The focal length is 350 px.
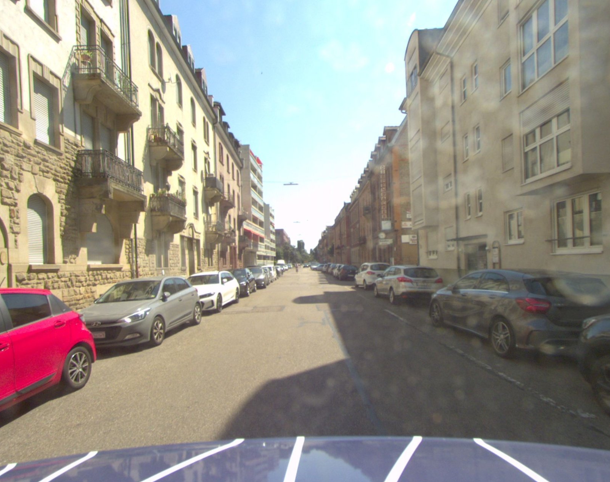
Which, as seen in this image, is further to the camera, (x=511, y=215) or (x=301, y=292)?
(x=301, y=292)

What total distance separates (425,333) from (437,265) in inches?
532

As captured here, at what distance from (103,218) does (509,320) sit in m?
12.3

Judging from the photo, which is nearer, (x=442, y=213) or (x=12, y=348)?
(x=12, y=348)

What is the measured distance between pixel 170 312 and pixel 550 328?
7.30 m

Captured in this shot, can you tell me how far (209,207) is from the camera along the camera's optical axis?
29.3 meters

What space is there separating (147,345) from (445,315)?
6.27 meters

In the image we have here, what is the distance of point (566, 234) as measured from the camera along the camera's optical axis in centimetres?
1033

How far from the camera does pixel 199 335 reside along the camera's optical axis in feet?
28.2

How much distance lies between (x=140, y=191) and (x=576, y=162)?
47.4ft

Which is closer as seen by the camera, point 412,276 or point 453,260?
point 412,276

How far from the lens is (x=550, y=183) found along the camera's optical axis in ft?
31.6

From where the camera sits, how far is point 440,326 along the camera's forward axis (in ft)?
25.5

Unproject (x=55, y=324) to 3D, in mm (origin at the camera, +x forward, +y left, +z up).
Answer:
(4410, 3266, -1097)

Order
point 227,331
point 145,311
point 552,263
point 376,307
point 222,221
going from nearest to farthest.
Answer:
point 145,311 → point 227,331 → point 552,263 → point 376,307 → point 222,221

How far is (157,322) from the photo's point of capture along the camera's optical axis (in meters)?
7.32

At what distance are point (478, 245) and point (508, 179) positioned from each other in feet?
11.0

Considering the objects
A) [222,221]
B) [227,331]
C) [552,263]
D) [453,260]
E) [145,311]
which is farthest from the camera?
[222,221]

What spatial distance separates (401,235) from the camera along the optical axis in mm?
30962

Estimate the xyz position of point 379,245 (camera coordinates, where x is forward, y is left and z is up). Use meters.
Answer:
(38.86, -8.27, -0.61)

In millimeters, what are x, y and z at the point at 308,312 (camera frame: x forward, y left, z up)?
(11966, -123, -2514)

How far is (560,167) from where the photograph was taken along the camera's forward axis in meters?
9.50

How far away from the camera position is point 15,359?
3.64 m
